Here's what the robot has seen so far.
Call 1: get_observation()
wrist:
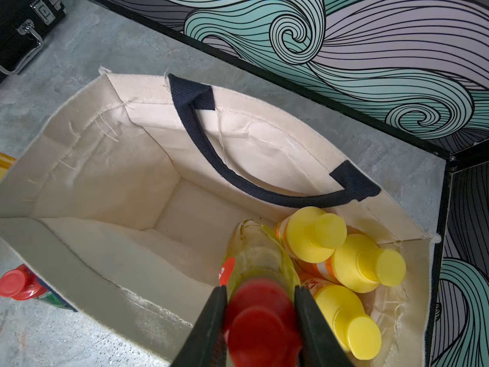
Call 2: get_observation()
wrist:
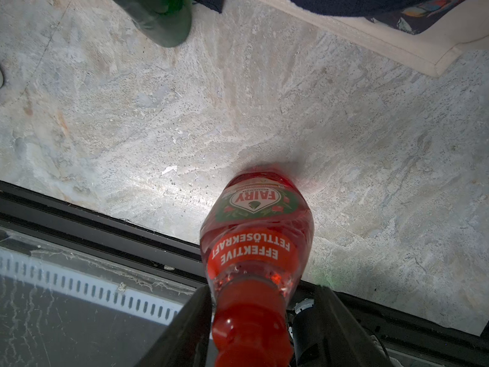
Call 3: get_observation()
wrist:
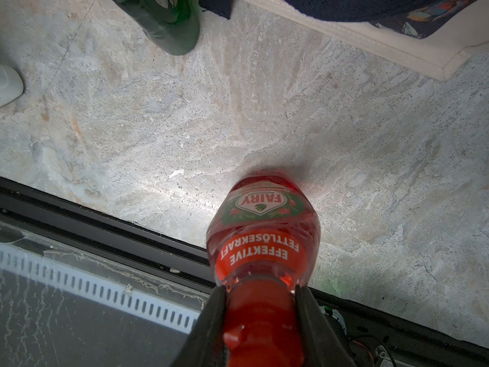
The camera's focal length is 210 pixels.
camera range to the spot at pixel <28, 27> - 0.272 metres
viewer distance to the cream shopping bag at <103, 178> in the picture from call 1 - 0.244 metres
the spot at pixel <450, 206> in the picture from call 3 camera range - 0.244 metres
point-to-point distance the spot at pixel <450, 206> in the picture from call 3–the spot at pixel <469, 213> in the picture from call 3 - 0.026 metres
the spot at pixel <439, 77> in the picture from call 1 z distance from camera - 0.358 metres
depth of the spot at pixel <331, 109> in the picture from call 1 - 0.483 metres
